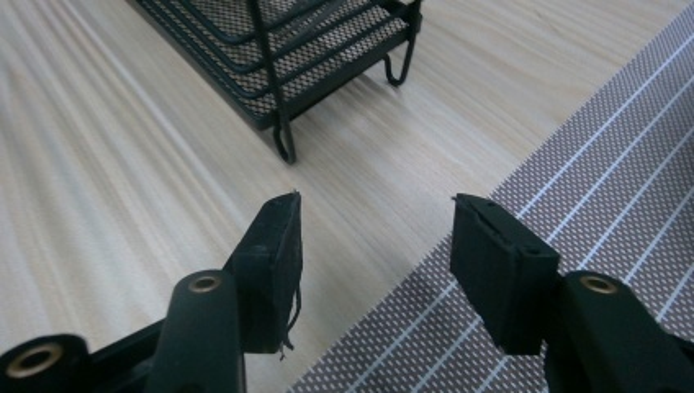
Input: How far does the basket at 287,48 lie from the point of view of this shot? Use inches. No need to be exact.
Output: Its depth is about 4 inches.
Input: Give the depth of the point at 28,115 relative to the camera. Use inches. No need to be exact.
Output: Looks like 6 inches.
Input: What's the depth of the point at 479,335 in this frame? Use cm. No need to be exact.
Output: Depth: 11 centimetres.
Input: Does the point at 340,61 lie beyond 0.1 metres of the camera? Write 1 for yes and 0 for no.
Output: 1
